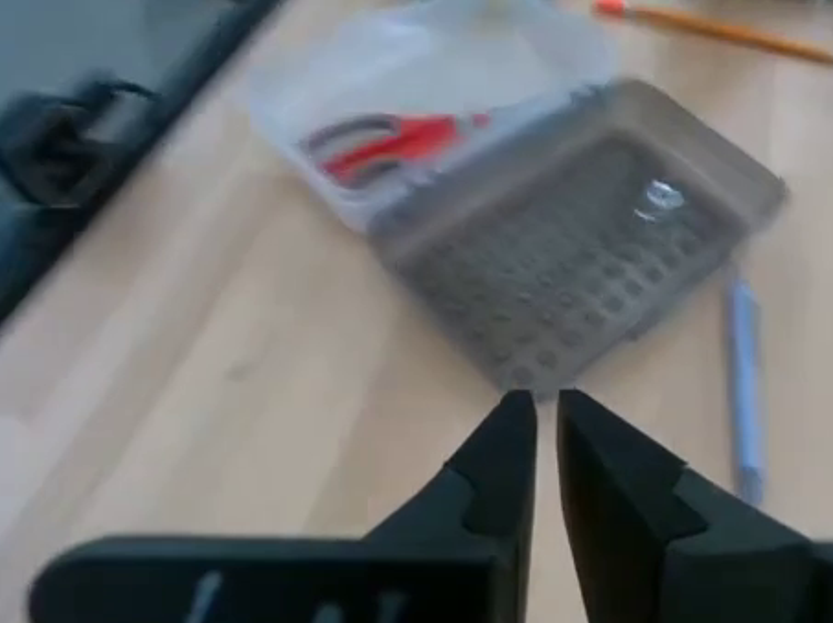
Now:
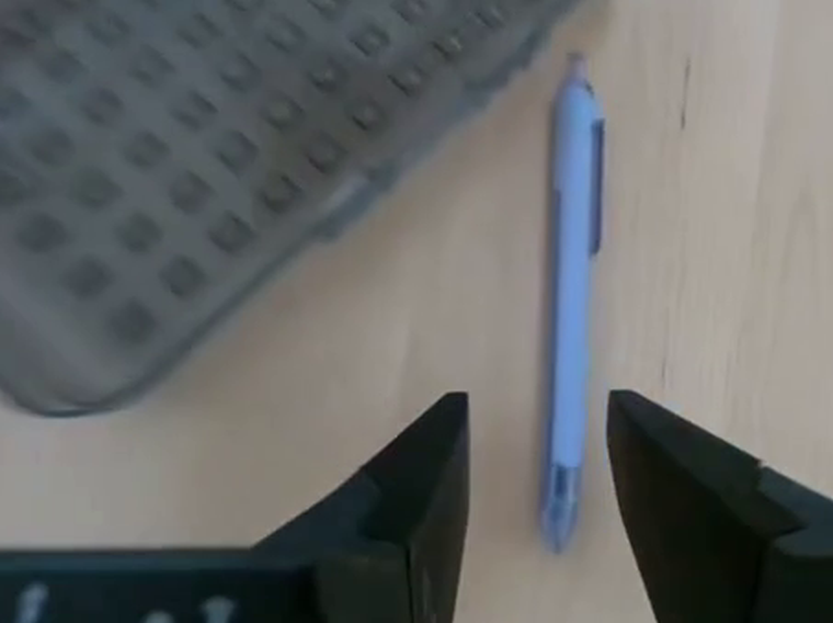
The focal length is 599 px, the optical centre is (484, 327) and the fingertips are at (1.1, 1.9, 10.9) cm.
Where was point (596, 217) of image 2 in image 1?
[756, 352]
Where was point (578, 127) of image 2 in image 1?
[743, 302]
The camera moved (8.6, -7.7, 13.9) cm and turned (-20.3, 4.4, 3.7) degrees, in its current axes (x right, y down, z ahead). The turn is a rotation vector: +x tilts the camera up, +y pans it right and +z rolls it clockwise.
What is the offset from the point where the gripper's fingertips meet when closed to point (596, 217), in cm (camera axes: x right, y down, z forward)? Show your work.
In image 1: (756, 352)
Lens distortion: small
Corrected for the turn = (756, 352) rotated by (20.3, -4.4, -3.7) degrees = (709, 119)
Shift in x = 709 - 596 = 113 px
Pixels from centre = 709 - 484 = 225 px
Depth = (focal length * move right - pixels from centre * move ahead) / shift = (599 * 8.6 - 225 * 13.9) / 113 = (5151.4 - 3127.5) / 113 = 2023.9 / 113 = 17.9 cm
Right of the camera = (x - centre x) * depth / focal length = (596 - 484) * 17.9 / 599 = 3.3 cm
Down from the camera = (y - centre y) * depth / focal length = (217 - 327) * 17.9 / 599 = -3.3 cm
From the fingertips = (right, down, depth) - fingertips = (3.3, -3.3, 17.9) - (1.1, 1.9, 10.9) = (2.2, -5.2, 7.0) cm
Is that point where the fingertips would close? no
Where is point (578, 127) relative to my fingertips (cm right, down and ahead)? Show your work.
In image 1: (743, 302)
Lens distortion: small
Corrected for the turn = (743, 302) rotated by (20.3, -4.4, -3.7) degrees = (700, 64)
Shift in x = 700 - 578 = 122 px
Pixels from centre = 700 - 484 = 216 px
Depth = (focal length * move right - pixels from centre * move ahead) / shift = (599 * 8.6 - 216 * 13.9) / 122 = (5151.4 - 3002.4) / 122 = 2149 / 122 = 17.6 cm
Right of the camera = (x - centre x) * depth / focal length = (578 - 484) * 17.6 / 599 = 2.8 cm
Down from the camera = (y - centre y) * depth / focal length = (127 - 327) * 17.6 / 599 = -5.9 cm
From the fingertips = (right, down, depth) - fingertips = (2.8, -5.9, 17.6) - (1.1, 1.9, 10.9) = (1.7, -7.8, 6.7) cm
Is that point where the fingertips would close? no
